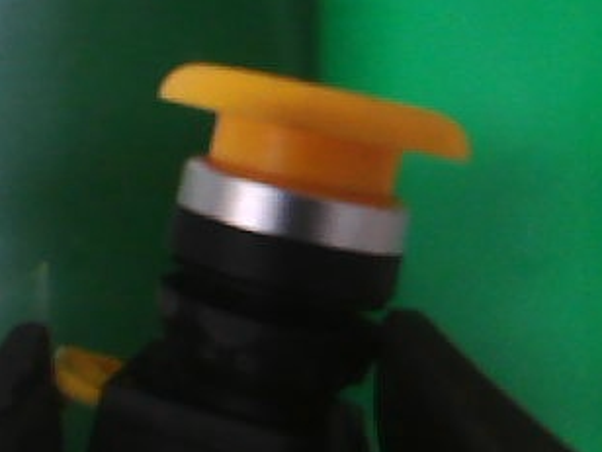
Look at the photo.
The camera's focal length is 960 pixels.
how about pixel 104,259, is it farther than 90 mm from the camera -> Yes.
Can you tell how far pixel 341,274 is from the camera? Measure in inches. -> Looks like 4.3 in.
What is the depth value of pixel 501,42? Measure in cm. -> Close to 30.8 cm.
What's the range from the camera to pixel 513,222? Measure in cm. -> It's 30.9 cm away.
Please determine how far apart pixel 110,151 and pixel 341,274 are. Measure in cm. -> Roughly 11.5 cm.
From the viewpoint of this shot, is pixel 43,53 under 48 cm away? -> Yes.
